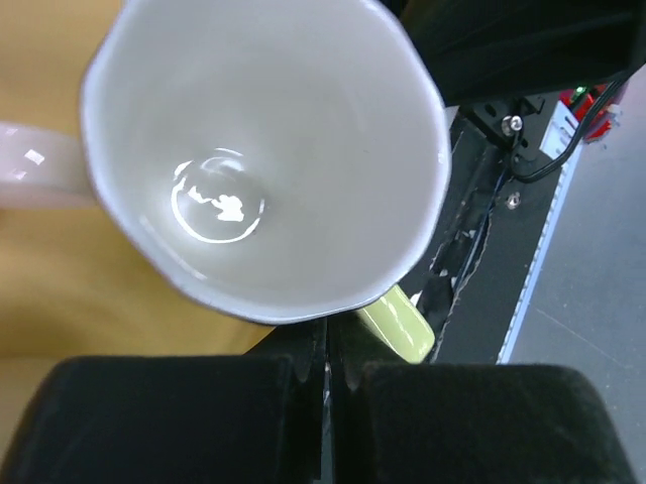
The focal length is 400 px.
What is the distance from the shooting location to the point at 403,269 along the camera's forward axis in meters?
0.09

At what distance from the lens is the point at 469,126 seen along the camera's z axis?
264mm

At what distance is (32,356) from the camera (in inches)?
6.02

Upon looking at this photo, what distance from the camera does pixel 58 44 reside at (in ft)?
0.52

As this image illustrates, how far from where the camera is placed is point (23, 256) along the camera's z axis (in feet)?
0.50

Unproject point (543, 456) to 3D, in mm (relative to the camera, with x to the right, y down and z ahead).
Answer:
(16, 16, 30)

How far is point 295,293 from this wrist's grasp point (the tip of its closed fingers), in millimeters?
54

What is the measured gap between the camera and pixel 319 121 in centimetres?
11.5

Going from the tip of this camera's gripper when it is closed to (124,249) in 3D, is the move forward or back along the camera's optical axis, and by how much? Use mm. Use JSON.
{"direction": "forward", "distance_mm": 19}

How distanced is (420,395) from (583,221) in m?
0.34

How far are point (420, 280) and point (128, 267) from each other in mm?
160

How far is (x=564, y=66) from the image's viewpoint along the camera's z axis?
0.359 feet

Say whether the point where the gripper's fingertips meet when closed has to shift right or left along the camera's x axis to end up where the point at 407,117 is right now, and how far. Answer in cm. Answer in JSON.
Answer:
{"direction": "right", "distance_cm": 2.1}

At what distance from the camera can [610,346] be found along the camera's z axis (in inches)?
12.64

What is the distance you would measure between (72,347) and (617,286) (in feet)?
1.27

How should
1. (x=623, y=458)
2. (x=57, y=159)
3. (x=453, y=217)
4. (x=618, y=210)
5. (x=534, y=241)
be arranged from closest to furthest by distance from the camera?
(x=623, y=458)
(x=57, y=159)
(x=453, y=217)
(x=534, y=241)
(x=618, y=210)

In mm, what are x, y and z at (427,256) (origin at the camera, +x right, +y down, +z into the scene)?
(61, 7, 245)

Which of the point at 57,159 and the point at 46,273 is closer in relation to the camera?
the point at 57,159

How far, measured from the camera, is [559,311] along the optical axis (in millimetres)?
295

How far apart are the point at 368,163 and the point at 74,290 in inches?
5.21

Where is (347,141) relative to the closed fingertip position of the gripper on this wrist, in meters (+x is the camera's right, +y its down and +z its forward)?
(0.006, -0.049, -0.035)

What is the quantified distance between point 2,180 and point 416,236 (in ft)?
0.31

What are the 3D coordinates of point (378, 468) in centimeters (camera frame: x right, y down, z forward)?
(0.4, 1.7, 3.0)

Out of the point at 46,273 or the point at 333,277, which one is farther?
the point at 46,273

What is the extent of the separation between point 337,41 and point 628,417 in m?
0.39

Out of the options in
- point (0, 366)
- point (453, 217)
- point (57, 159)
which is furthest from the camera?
point (453, 217)

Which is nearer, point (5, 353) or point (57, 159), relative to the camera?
point (57, 159)
